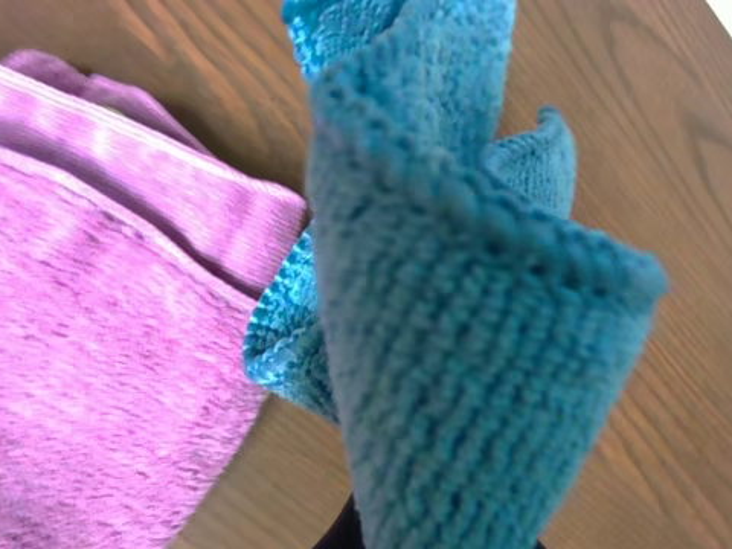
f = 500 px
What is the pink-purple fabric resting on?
The pink-purple fabric is lying on a wooden surface.

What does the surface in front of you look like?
Brown wood with visible grain

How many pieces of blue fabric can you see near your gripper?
One

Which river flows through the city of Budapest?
The Danube

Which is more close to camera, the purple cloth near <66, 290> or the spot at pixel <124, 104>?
The purple cloth near <66, 290>

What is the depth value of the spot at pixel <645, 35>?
About 13.3 inches

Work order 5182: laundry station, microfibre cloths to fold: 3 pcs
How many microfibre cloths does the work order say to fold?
3 pcs

